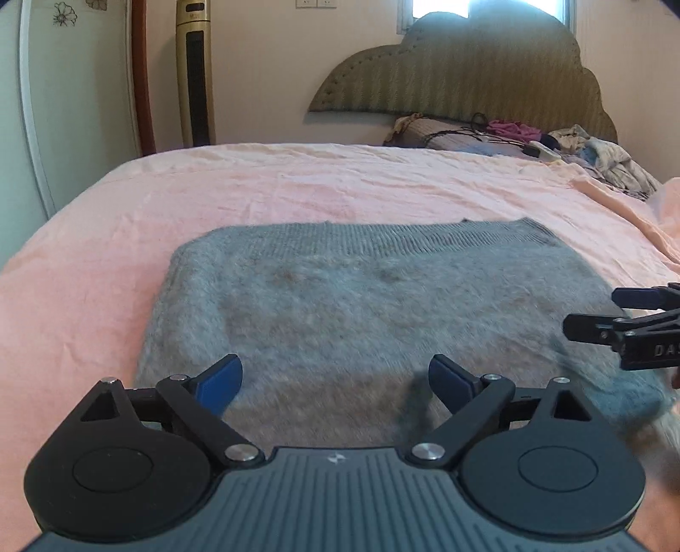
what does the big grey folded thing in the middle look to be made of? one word Knit
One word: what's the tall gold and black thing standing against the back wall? Fan
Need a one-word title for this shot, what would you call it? Laundry
does the camera sit more than 0.67 m from the padded headboard near [467, 77]
Format: JSON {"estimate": true}
How far into the scene is the pink bed sheet near [297, 186], counting from the camera? (Unit: m) Format: JSON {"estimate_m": 0.404}
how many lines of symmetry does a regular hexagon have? Six lines
